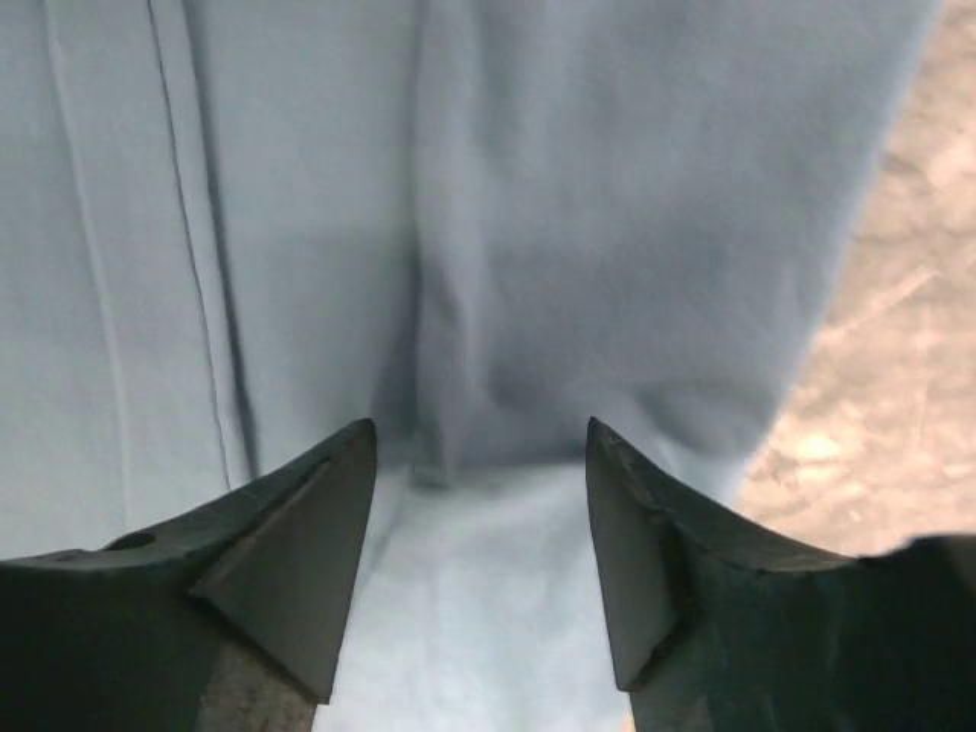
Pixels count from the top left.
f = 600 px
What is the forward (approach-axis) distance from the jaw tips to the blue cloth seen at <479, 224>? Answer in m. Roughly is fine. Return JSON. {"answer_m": 0.03}
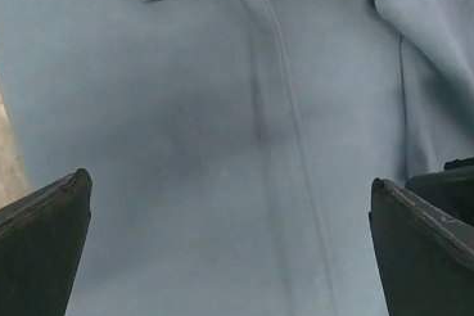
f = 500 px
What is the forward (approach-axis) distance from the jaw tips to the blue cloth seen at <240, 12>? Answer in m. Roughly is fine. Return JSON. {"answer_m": 0.12}
